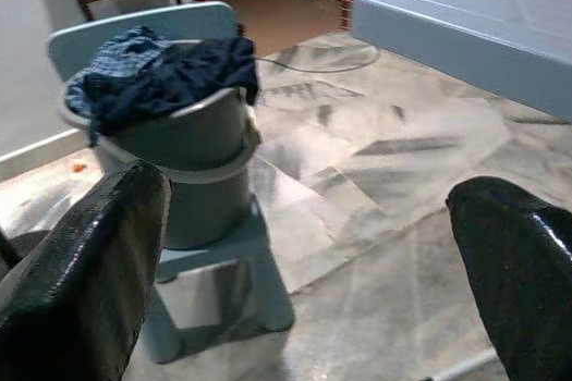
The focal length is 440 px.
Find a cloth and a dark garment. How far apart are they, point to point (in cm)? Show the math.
Cloth: pixel (133, 51), depth ~ 78.8 cm
Dark garment: pixel (189, 75), depth ~ 71.9 cm
Offset across the image ~ 12.9 cm
Depth offset = 78.8 - 71.9 = 6.9 cm
Total distance = sqrt(offset across the image**2 + depth offset**2) = sqrt(12.9**2 + 6.9**2) = 14.6 cm
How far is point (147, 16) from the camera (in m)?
0.864
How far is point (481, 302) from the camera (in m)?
0.091
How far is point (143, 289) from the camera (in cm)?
8.5
